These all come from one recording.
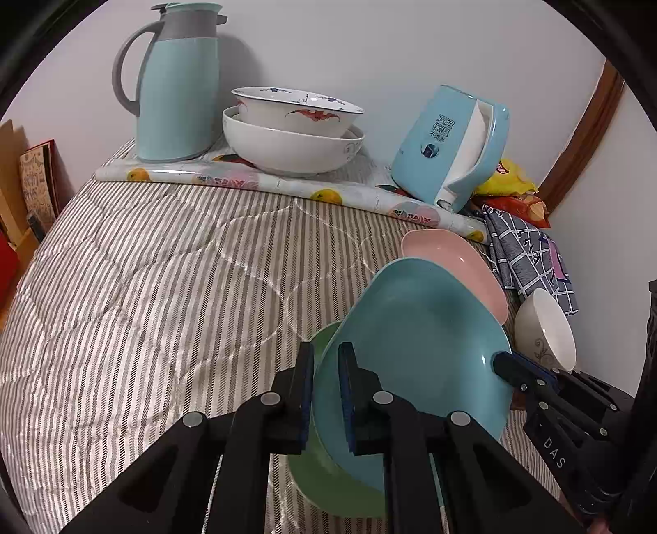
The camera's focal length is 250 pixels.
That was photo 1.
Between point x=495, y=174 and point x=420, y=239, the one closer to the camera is point x=420, y=239.
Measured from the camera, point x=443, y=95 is 269 mm away.
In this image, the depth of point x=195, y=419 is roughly 63 mm.
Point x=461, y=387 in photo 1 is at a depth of 156 mm.
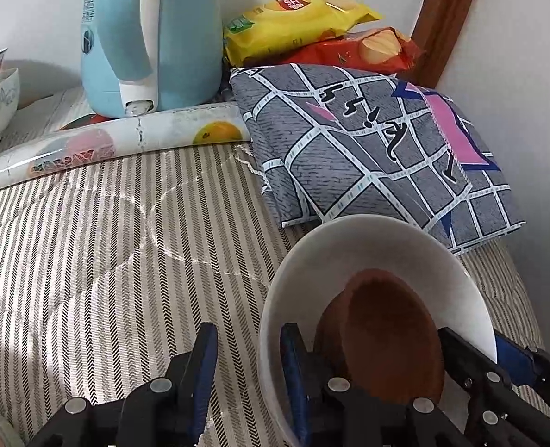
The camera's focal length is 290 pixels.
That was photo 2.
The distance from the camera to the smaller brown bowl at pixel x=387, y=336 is 118 mm.
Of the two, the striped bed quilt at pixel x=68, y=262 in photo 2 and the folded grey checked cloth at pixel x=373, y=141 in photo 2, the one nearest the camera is the striped bed quilt.
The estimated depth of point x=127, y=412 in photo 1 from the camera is 122 mm.
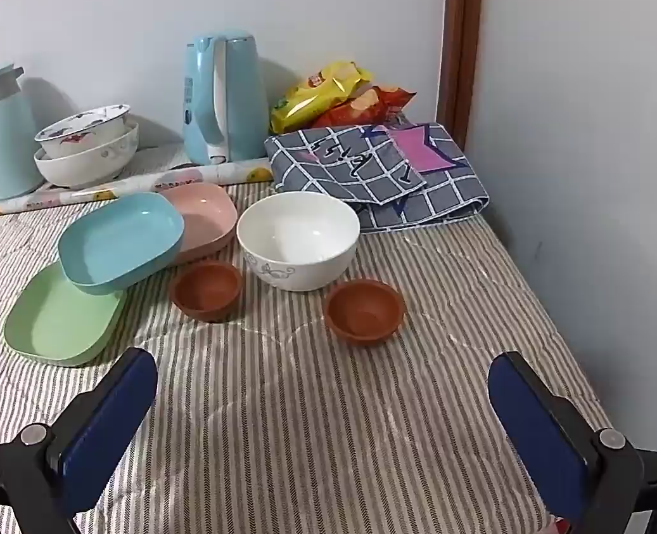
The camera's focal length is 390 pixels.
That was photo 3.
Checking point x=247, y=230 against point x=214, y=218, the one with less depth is point x=247, y=230.
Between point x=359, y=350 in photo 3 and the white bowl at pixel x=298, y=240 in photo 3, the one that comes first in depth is point x=359, y=350 in photo 3.
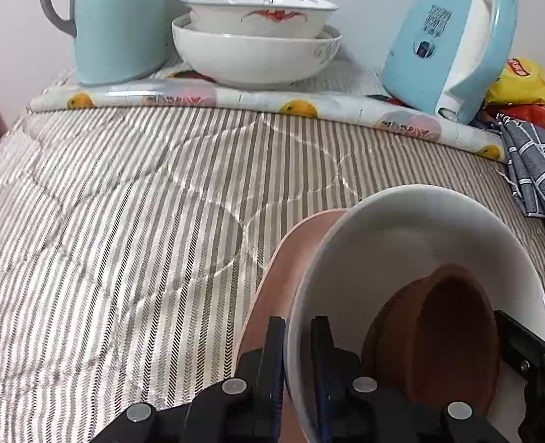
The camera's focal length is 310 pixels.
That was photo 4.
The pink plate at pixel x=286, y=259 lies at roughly 155 mm from the camera.
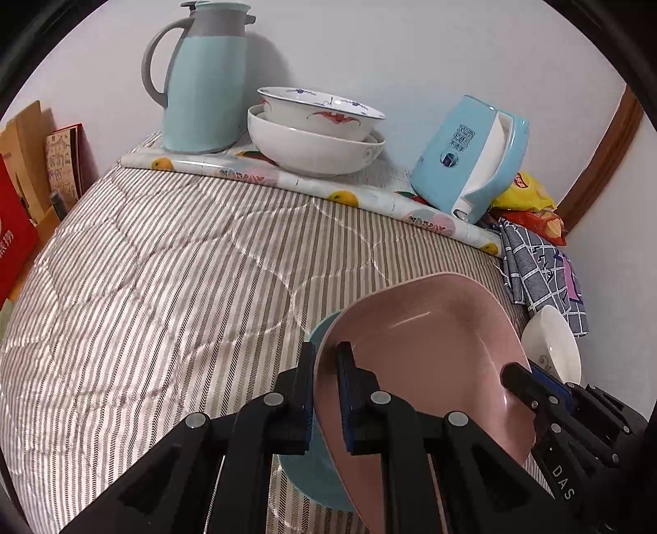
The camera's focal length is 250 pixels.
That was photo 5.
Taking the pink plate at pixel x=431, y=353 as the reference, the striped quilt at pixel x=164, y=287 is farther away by 46 mm.
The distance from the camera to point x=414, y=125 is 382 mm.
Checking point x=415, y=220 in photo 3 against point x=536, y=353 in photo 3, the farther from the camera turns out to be point x=415, y=220 in photo 3.
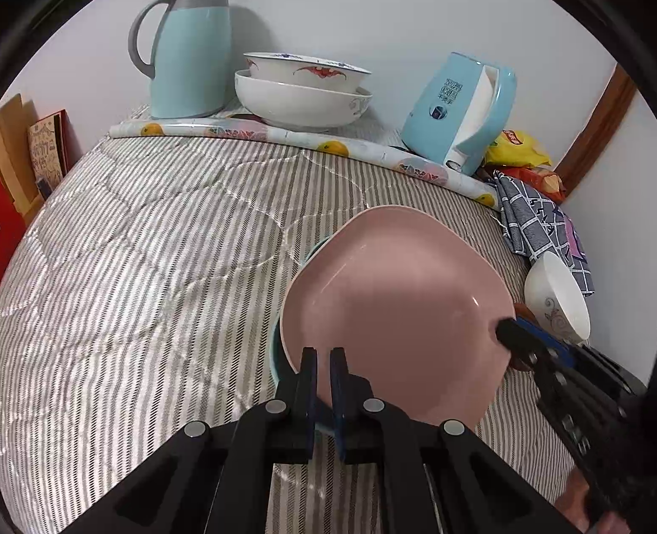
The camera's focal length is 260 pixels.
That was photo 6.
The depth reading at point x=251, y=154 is 279 mm.
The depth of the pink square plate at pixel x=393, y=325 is 154 mm.
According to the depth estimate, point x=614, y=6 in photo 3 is 279 mm from the camera.
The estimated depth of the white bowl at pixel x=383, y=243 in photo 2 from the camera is 137 mm.
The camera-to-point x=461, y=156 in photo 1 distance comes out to 285 mm.
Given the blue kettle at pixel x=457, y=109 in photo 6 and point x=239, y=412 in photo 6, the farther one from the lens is the blue kettle at pixel x=457, y=109 in photo 6.
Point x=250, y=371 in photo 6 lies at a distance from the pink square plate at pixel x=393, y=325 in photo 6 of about 94 mm.
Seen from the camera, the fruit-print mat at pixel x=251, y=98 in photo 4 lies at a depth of 296 mm.
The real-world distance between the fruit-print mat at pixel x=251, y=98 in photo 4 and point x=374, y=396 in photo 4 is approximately 289 mm.
